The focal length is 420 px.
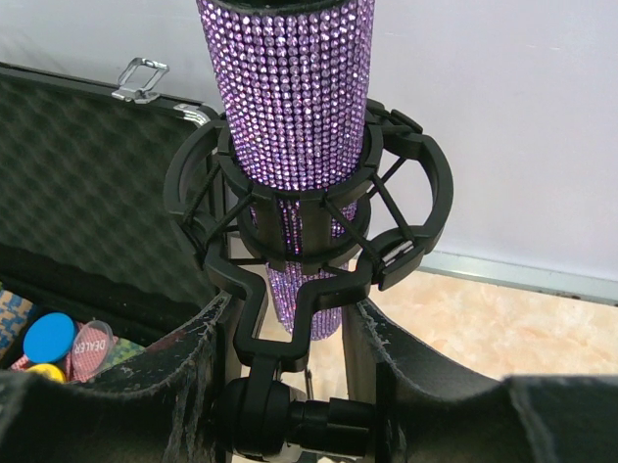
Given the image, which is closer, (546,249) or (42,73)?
(42,73)

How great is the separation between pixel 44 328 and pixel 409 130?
420 millimetres

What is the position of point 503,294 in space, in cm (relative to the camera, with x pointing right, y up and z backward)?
(19.8, -6.4, -42.9)

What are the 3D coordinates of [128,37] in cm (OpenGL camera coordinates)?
(-14.1, 15.2, -33.0)

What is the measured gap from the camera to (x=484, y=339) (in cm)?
40.7

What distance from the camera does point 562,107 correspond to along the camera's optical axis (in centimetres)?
29.3

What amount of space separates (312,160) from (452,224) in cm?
34.9

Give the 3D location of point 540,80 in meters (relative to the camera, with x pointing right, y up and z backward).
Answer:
(0.153, 0.100, -0.280)

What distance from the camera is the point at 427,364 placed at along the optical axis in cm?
8.1

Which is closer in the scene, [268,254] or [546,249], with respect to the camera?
[268,254]

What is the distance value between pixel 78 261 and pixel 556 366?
472mm

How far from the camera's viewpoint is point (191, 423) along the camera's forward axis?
0.068 m

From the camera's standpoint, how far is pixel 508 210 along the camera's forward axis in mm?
394

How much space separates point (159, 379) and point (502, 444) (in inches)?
2.13

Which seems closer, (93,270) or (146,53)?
(146,53)

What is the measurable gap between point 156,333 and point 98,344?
0.190ft

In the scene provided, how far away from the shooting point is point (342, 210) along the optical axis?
13.6cm

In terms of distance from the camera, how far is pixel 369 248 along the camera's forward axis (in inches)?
5.15

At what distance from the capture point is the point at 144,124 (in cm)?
29.5

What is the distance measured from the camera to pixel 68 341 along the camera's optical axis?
0.405 meters

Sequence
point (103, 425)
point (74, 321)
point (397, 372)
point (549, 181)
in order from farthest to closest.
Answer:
1. point (74, 321)
2. point (549, 181)
3. point (397, 372)
4. point (103, 425)

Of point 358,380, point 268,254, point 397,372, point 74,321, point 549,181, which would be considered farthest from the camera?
point 74,321
